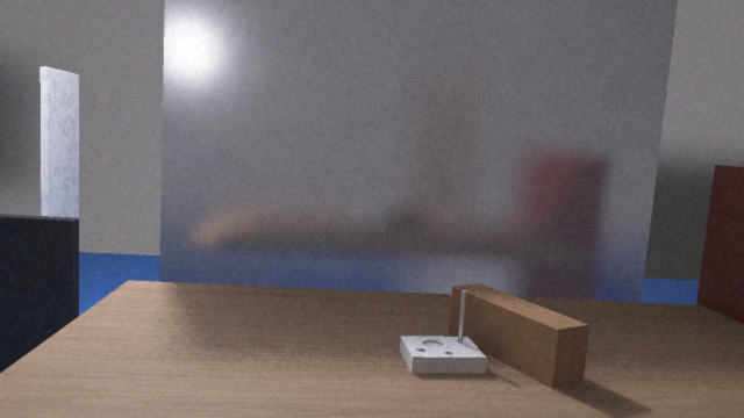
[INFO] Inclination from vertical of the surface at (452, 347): 87 deg
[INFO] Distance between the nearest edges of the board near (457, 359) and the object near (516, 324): 0.016 m
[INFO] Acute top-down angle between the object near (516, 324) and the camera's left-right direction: 61 deg
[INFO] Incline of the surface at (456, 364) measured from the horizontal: 89 deg
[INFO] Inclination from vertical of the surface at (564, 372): 0 deg
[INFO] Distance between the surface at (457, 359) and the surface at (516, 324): 0.080 m
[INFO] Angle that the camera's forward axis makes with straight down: 83 deg
